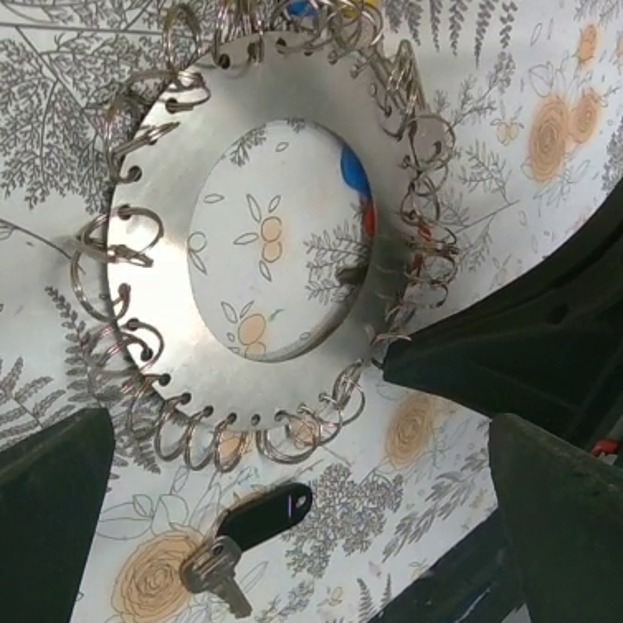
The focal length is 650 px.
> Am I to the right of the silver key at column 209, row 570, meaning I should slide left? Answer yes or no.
Yes
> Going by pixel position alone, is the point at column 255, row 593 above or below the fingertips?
Below
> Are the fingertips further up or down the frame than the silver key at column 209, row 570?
Up
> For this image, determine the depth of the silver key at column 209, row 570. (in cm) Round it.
25 cm
